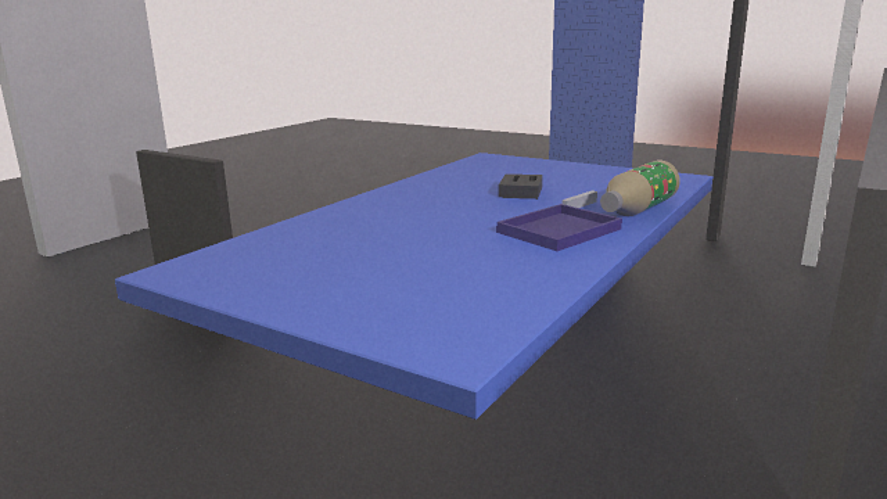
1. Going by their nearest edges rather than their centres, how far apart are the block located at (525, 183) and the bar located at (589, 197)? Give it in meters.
0.074 metres
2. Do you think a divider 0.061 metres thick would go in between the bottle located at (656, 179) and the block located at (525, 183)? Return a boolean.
true
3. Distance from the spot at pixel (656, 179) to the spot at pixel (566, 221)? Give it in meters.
0.160 metres
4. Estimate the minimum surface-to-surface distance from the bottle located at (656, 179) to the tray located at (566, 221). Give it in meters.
0.007 metres
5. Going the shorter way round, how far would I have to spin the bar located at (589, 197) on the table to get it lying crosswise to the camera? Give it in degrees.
44°
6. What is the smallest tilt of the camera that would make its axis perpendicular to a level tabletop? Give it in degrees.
71°
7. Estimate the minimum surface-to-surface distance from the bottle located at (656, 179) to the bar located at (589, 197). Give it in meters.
0.043 metres
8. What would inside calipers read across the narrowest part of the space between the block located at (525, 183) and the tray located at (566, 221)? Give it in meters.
0.094 metres
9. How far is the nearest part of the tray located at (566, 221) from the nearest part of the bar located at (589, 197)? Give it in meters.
0.013 metres
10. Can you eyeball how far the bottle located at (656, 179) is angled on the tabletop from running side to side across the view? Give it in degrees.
49°
